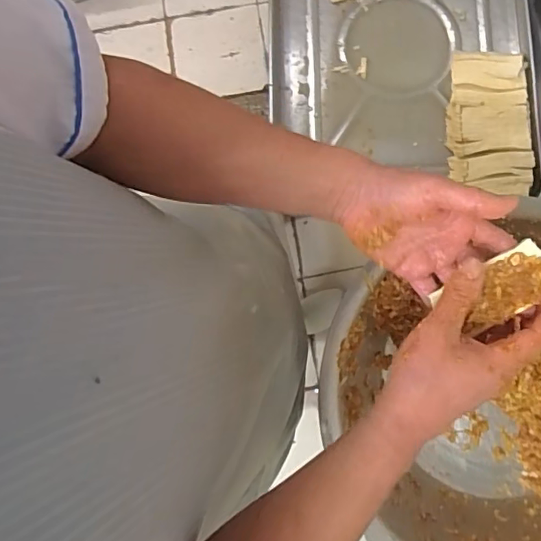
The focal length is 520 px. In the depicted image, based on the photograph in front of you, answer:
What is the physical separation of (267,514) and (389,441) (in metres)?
0.107

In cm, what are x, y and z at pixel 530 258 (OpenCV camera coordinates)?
(22.4, -1.0, 41.3)

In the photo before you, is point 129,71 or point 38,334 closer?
point 38,334

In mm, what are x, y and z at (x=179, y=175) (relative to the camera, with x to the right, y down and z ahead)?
(-73, -86, 461)

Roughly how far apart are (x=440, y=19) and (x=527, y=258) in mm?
523

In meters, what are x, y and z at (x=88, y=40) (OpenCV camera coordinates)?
(-0.140, -0.185, 0.422)

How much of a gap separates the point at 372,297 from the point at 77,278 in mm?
413

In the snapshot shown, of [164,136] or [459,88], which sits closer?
[164,136]

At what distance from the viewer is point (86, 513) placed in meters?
0.298

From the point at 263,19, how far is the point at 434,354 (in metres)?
1.414

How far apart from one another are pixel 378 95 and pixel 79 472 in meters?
0.665

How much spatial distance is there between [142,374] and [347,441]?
0.168 m

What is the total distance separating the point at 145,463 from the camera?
33.9 centimetres

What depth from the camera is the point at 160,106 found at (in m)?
0.437

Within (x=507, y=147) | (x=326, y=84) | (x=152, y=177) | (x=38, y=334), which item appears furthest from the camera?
(x=326, y=84)

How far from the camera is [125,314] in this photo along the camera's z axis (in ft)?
1.165

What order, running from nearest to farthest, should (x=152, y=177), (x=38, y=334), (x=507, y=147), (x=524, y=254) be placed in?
(x=38, y=334)
(x=524, y=254)
(x=152, y=177)
(x=507, y=147)

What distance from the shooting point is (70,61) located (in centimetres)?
40.9

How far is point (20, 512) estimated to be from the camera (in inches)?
10.67

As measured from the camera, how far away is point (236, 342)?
474 millimetres

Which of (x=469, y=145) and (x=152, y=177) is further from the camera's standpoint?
(x=469, y=145)

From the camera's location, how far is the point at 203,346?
415 millimetres

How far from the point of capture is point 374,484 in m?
0.402
